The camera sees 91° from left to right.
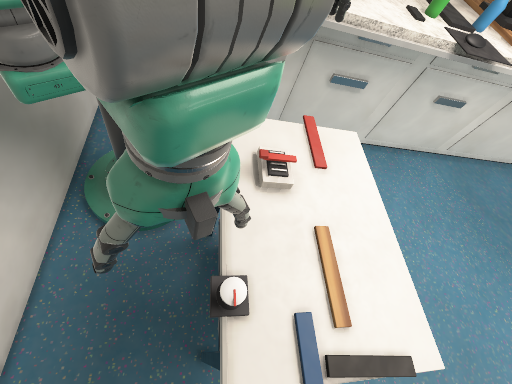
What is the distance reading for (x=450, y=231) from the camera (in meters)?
1.84

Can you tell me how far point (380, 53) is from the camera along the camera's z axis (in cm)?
142.8

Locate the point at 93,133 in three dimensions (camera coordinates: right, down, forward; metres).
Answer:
(-0.971, -0.350, 1.512)

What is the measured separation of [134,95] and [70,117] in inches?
60.70

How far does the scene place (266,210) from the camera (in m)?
0.59

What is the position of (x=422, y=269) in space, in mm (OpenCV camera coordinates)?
(1058, 492, 1607)

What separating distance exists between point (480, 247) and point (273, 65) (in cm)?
241.9

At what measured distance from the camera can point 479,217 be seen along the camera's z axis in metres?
2.01

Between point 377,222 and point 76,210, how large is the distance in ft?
4.43

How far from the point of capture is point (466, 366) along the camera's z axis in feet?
4.44

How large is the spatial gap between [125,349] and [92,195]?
2.394 ft

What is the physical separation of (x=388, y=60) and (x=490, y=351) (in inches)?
69.11

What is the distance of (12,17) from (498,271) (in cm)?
266.7

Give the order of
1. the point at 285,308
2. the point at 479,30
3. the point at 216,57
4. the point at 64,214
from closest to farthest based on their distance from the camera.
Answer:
the point at 216,57
the point at 285,308
the point at 64,214
the point at 479,30

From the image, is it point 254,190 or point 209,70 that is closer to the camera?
point 209,70

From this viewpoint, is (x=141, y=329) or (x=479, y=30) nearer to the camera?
(x=141, y=329)

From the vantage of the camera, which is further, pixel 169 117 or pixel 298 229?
pixel 298 229

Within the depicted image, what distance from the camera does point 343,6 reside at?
17.22 inches

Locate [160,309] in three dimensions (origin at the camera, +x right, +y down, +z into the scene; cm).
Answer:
(-42.7, 52.6, 113.2)

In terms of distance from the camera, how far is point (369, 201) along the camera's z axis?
0.68m

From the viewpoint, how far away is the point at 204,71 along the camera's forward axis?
0.263 feet

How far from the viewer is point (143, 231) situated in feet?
4.23

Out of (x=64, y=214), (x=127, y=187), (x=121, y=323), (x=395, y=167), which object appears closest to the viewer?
(x=127, y=187)
